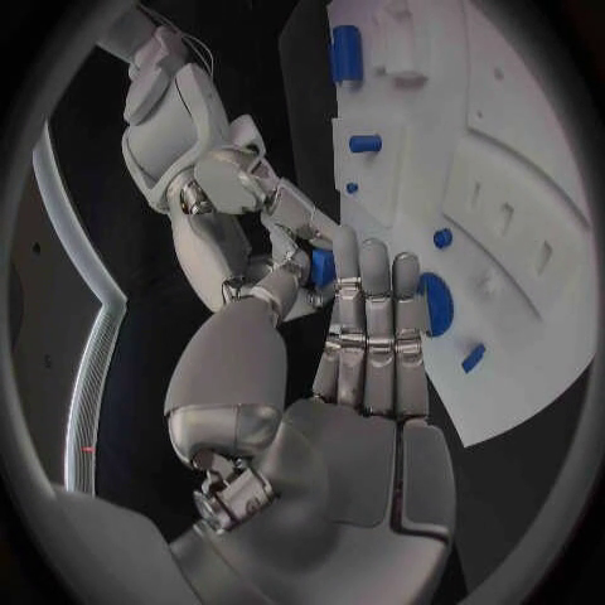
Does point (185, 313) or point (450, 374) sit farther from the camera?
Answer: Point (185, 313)
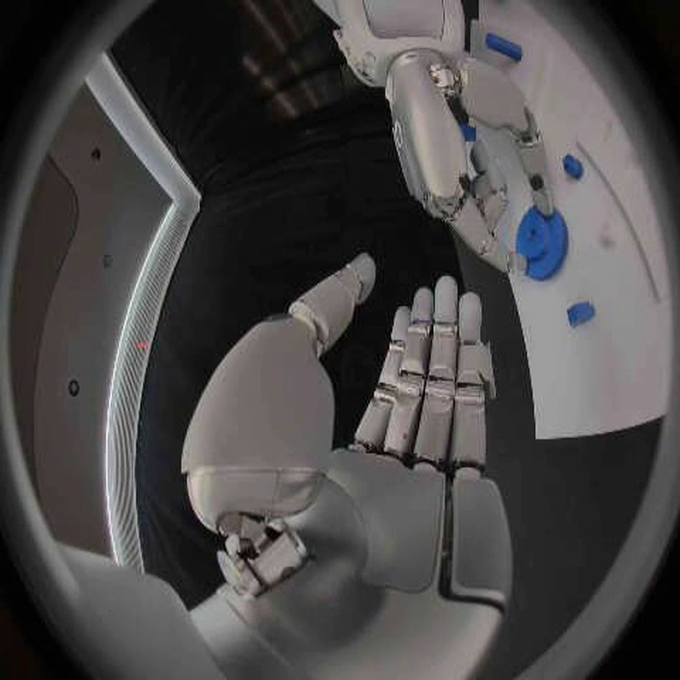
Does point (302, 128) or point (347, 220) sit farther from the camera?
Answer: Point (302, 128)
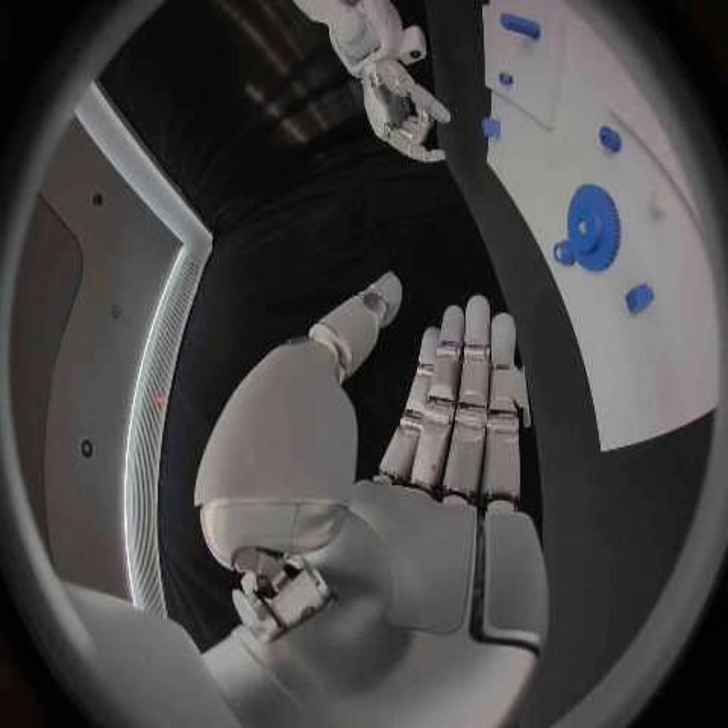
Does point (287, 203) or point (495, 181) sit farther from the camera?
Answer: Point (287, 203)
